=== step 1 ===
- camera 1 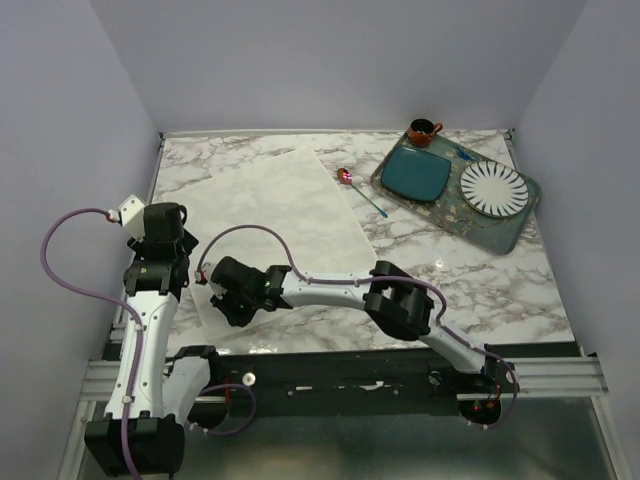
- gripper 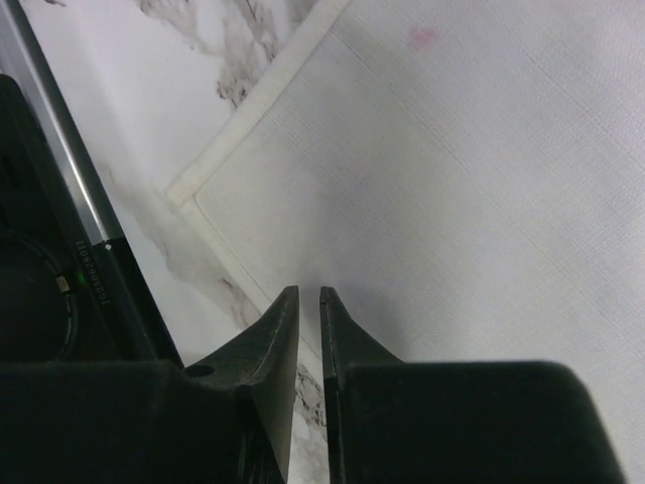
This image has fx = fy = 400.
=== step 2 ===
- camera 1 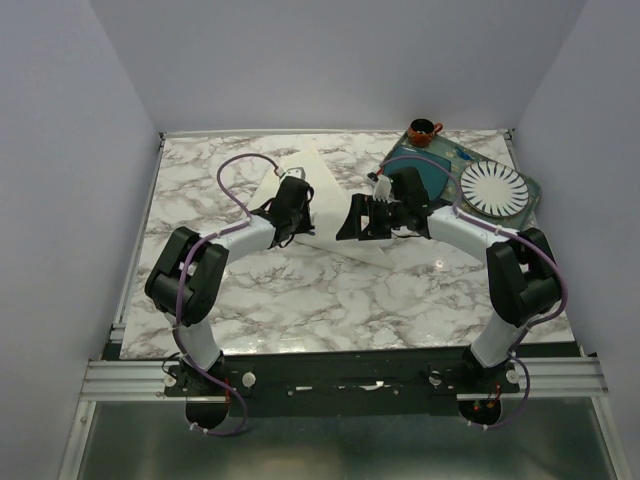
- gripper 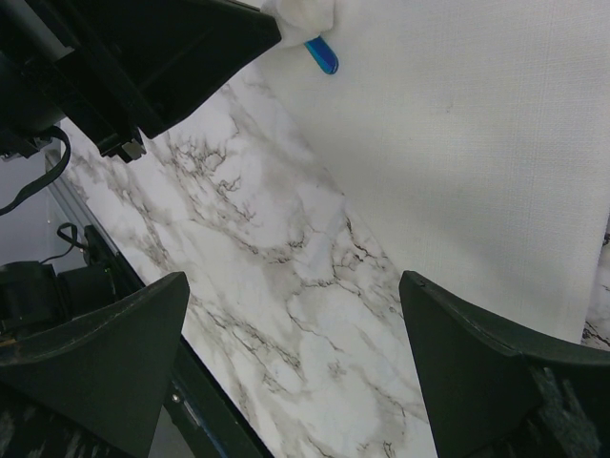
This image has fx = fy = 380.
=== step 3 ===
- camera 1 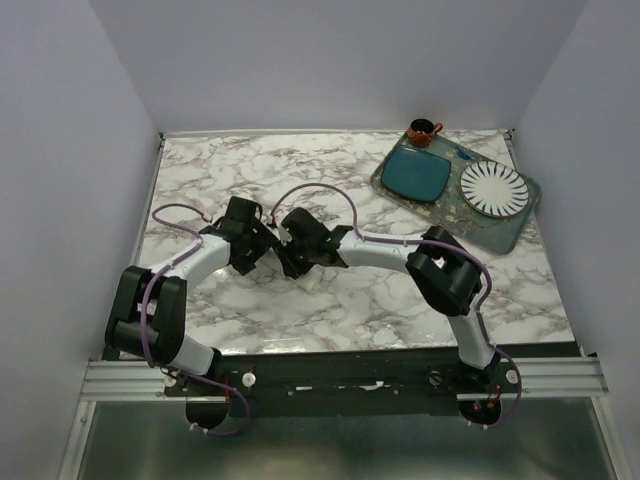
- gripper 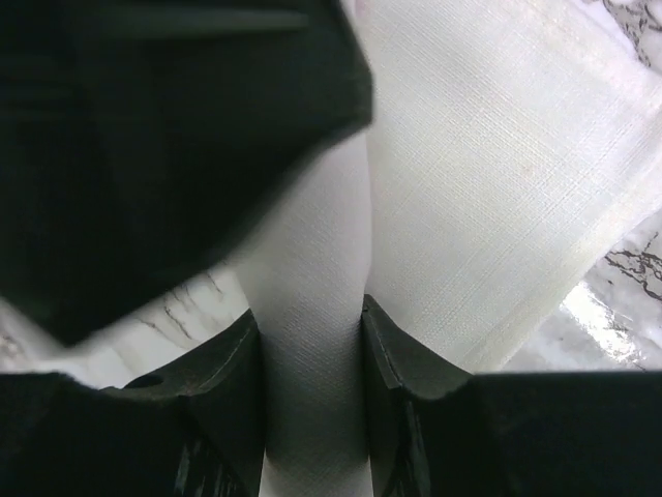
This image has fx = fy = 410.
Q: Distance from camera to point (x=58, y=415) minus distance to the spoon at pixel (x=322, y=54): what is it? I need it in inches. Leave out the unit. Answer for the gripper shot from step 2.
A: -5.7
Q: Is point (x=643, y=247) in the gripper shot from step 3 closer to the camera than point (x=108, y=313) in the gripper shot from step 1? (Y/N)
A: Y
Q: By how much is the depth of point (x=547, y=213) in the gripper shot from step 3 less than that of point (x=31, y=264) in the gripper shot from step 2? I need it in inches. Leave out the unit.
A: 12.0
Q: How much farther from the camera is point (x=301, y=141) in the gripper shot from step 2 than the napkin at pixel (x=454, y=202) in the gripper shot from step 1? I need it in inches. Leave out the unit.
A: 4.5
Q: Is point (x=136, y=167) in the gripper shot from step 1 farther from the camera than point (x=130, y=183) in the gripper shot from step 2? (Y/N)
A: N
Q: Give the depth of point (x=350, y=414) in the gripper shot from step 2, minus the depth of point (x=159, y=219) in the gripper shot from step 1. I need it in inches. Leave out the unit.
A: 3.8
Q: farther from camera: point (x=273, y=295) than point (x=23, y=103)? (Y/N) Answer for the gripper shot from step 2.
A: Y
